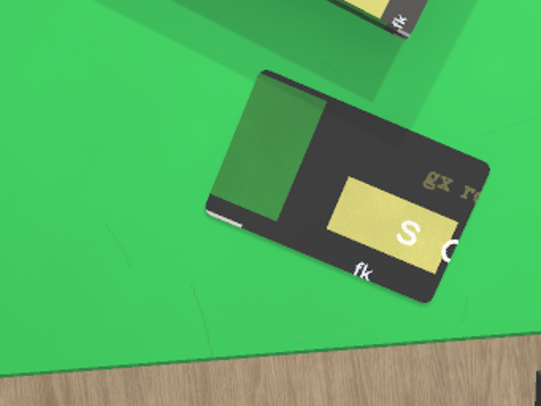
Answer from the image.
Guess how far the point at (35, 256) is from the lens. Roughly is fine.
The depth is 28 cm.
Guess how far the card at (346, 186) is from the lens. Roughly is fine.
The depth is 27 cm.
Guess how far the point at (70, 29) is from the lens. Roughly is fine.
The depth is 27 cm.
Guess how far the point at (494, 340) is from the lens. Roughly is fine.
The depth is 121 cm.
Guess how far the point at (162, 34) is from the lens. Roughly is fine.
The depth is 27 cm.
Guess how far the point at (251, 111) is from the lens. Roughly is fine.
The depth is 27 cm.
